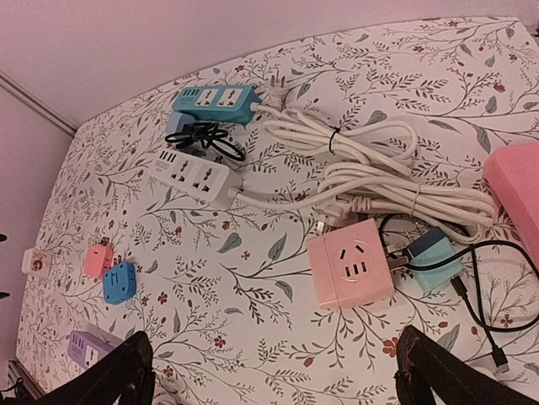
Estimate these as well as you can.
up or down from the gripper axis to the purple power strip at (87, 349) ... down
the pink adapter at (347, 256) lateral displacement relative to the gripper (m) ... right by 0.06
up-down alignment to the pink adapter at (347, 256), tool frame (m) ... down by 0.04
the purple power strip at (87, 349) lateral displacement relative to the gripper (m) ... left by 0.27
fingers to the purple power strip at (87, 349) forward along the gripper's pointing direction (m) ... 0.14
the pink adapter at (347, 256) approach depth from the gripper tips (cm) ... 11
